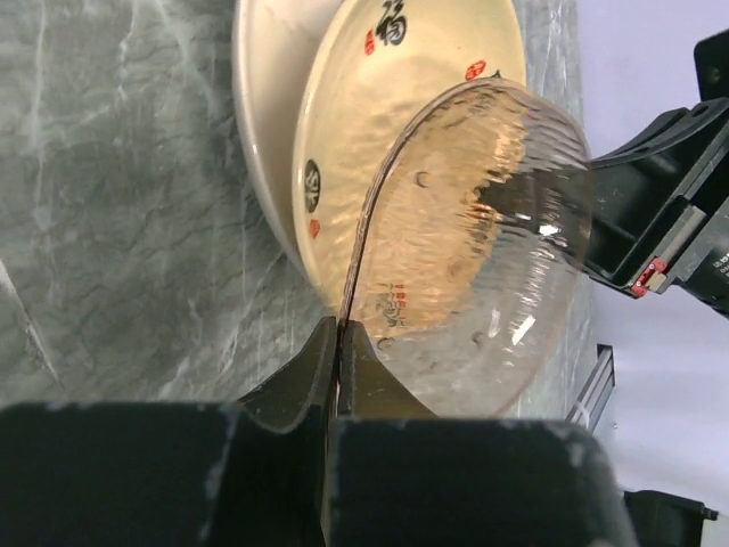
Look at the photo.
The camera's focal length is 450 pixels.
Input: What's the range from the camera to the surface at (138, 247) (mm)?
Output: Around 168 mm
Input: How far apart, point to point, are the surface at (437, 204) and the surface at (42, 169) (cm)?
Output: Around 13.8 cm
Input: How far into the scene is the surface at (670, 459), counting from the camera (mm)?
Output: Around 708 mm
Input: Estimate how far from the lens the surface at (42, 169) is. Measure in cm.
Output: Around 14.4 cm
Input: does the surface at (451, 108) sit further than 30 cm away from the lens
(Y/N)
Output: N
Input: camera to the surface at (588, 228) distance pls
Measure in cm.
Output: Around 21.8 cm
